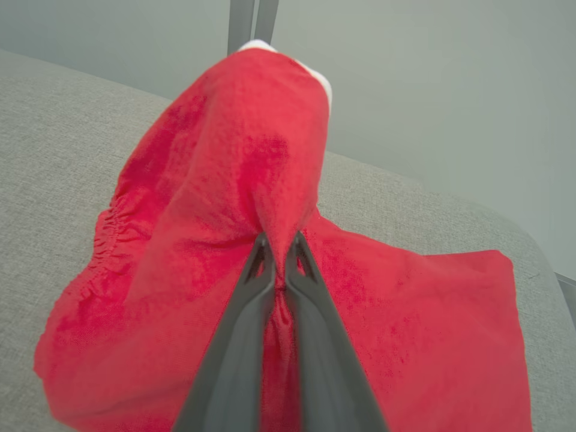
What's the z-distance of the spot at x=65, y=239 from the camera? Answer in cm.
I'd say 19.6cm.

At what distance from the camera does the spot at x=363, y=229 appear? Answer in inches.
Estimated at 10.9in.

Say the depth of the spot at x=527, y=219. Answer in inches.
About 27.4in.

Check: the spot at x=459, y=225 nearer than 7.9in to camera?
no

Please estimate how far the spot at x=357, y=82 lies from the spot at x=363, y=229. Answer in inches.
About 13.9in apart.

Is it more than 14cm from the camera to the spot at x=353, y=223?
yes

